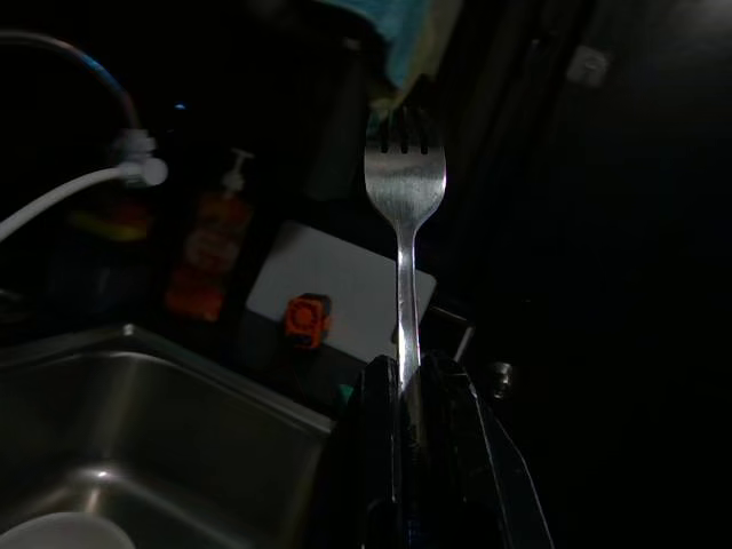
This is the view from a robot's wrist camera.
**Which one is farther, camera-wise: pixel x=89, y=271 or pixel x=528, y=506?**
Pixel x=89, y=271.

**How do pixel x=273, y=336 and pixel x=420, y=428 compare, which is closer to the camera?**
Pixel x=420, y=428.

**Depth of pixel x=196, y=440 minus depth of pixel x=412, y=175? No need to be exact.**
Roughly 49 centimetres.

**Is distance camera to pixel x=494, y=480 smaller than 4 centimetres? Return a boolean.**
False

